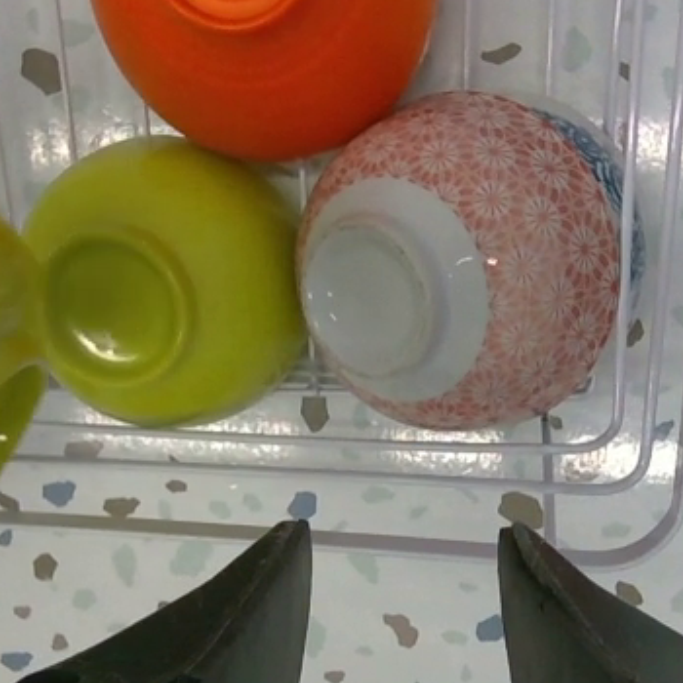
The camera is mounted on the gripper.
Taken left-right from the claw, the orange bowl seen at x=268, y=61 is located four centimetres to the left.
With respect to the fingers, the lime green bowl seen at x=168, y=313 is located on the left.
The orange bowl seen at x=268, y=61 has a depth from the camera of twenty-two centimetres.
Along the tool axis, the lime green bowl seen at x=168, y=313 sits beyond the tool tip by eleven centimetres.
